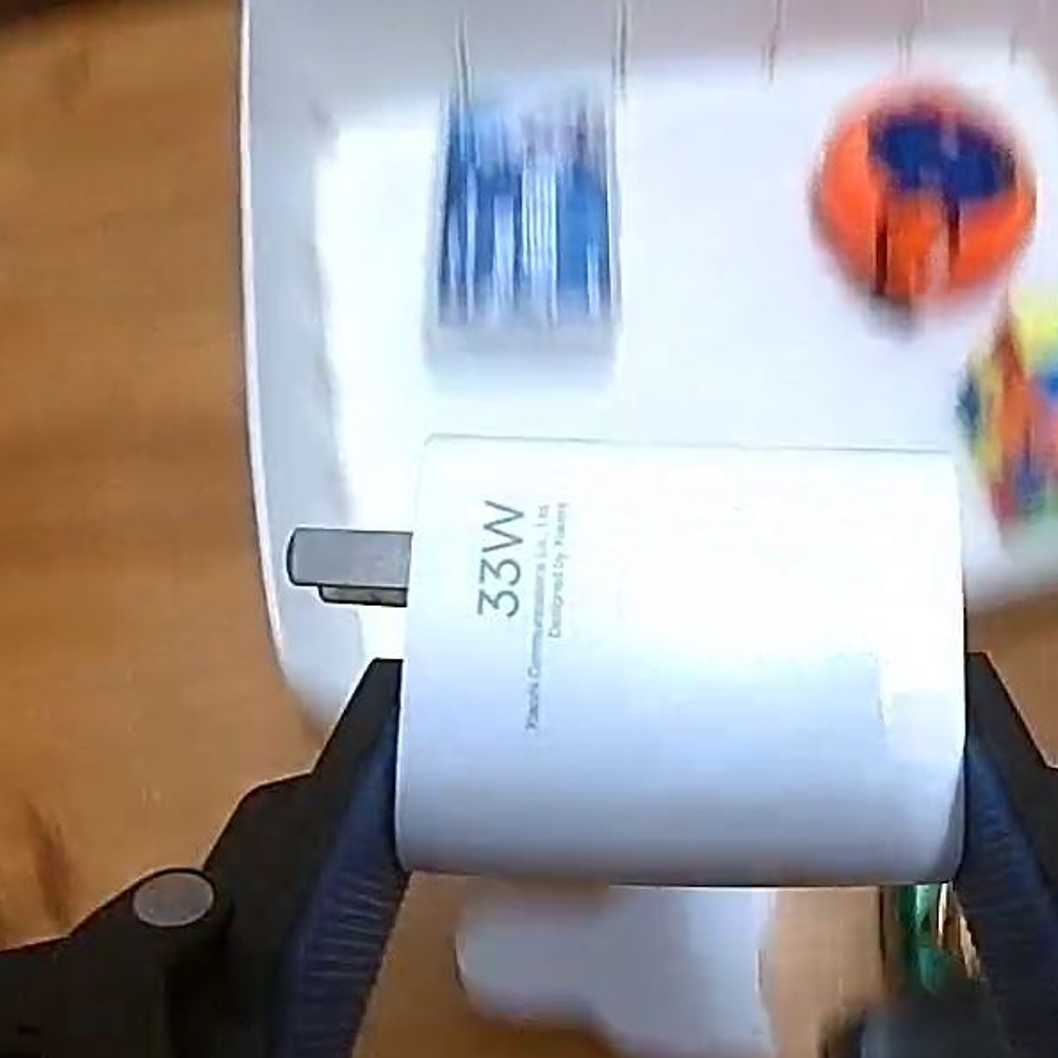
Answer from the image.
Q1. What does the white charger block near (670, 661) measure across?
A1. ~5.2 centimetres.

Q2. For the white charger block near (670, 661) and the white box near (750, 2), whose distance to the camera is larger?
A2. The white box.

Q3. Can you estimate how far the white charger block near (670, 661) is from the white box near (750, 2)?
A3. ~32.9 centimetres.

